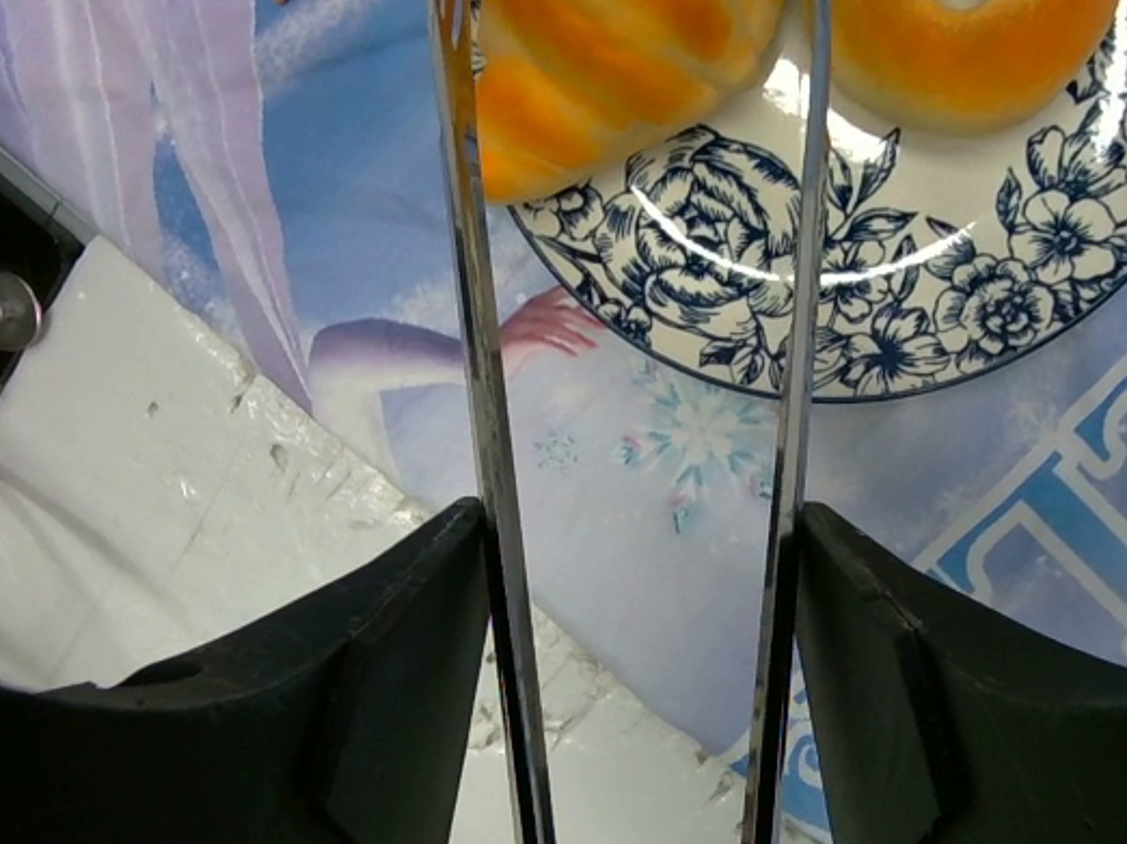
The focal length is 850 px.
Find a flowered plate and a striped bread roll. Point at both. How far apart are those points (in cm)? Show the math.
Flowered plate: at (970, 316), depth ≈ 24.9 cm
Striped bread roll: at (625, 3), depth ≈ 20.1 cm
Difference across the image ≈ 12.2 cm
Depth difference = 24.9 - 20.1 = 4.8 cm
Distance = sqrt(difference across the image^2 + depth difference^2) = sqrt(12.2^2 + 4.8^2) = 13.1 cm
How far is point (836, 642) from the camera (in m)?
0.110
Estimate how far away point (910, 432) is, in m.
0.269
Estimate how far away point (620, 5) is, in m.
0.201
